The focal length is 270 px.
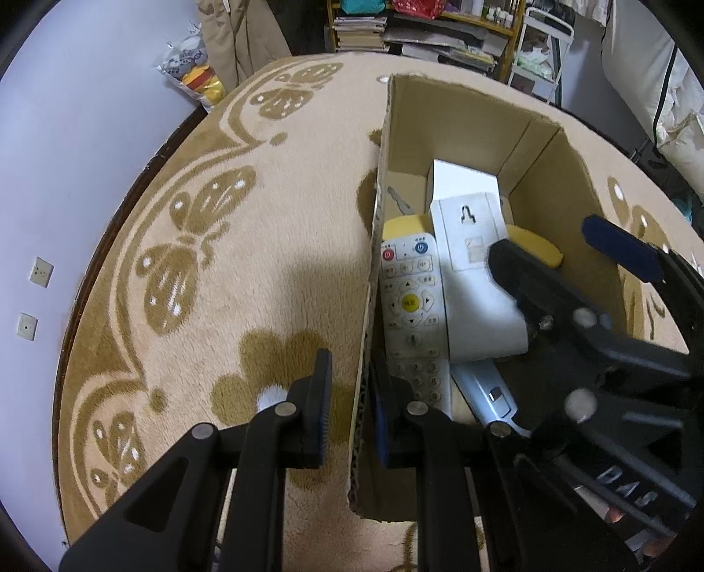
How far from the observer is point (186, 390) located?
0.19m

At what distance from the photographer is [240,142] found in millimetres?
287

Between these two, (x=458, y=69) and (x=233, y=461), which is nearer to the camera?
(x=233, y=461)

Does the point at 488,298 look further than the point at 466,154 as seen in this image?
No

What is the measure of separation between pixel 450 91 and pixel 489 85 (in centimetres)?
30.5

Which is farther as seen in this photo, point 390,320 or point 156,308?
point 156,308

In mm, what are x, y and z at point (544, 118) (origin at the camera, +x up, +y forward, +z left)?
(129, 135, -150)

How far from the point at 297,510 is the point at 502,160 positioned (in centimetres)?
33.2

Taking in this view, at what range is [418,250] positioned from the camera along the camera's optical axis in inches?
6.46

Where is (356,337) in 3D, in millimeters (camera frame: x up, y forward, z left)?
(-36, 195, -6)

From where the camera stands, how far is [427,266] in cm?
16.1

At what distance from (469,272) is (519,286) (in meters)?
0.07

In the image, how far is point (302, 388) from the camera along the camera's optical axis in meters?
0.09

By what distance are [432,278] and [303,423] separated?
11.6 cm

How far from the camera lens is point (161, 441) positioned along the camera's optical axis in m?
0.17

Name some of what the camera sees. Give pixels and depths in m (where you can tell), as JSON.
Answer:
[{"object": "key", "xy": [398, 200], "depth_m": 0.226}, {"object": "cardboard box", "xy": [374, 281]}, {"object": "white remote", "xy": [411, 317], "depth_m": 0.163}]

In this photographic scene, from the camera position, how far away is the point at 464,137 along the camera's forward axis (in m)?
0.18

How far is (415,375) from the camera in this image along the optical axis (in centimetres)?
15.8
